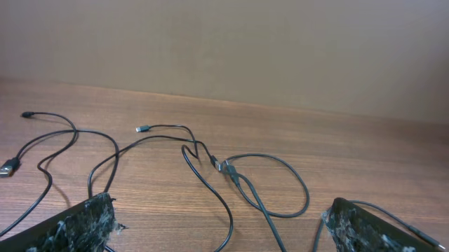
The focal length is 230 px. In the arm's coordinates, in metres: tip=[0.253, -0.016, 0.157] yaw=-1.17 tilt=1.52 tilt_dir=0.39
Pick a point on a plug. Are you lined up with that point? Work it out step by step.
Plug: pixel (10, 166)
Where the gripper would land if it went straight down: below the image
Gap right in the image ≈ -0.270 m
Gap up in the image ≈ 0.175 m
Image right, in the arm's axes = (cos(yaw), sin(yaw)) = (cos(-1.17), sin(-1.17)) = (0.390, -0.921)
Image up, in the arm's axes = (-sin(yaw), cos(yaw)) = (0.921, 0.390)
Move = gap right × image right + gap up × image up = -0.270 × (0.390, -0.921) + 0.175 × (0.921, 0.390) = (0.056, 0.317) m
Goal = tip + move = (0.253, -0.016) + (0.056, 0.317) = (0.309, 0.301) m
Distance to move = √(0.056² + 0.317²) = 0.322 m
Lined up (within 0.02 m)? 0.322 ≥ 0.02, so no
